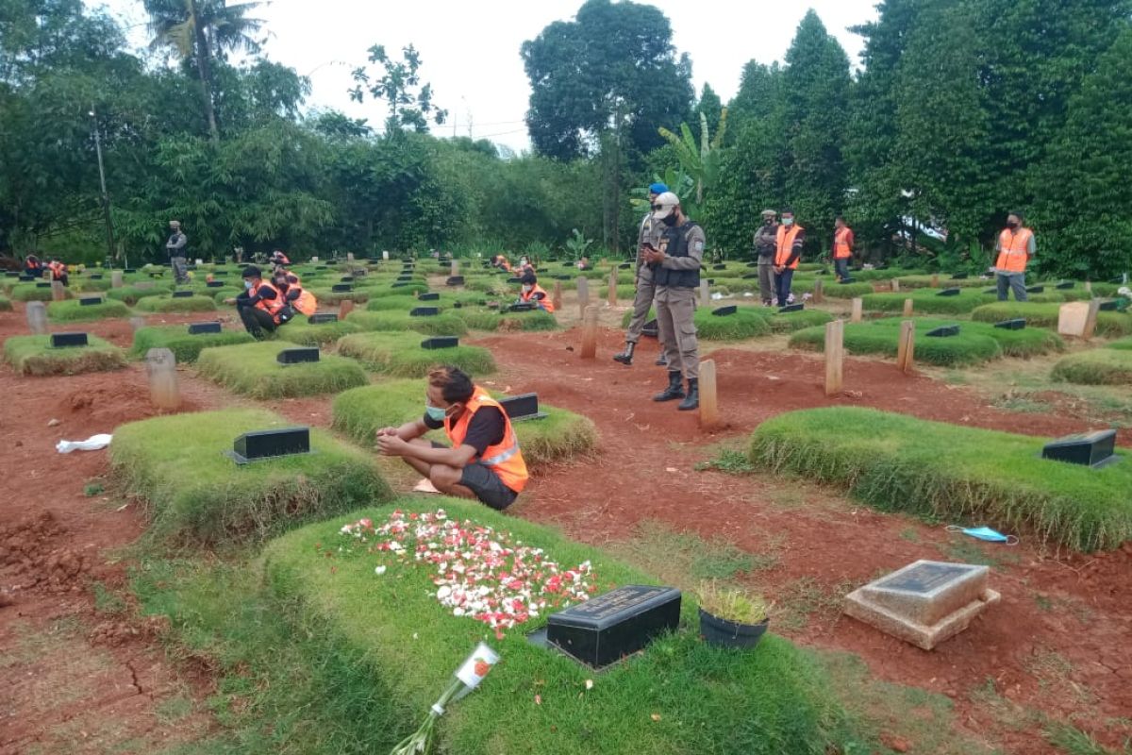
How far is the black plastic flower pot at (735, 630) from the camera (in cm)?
288.7
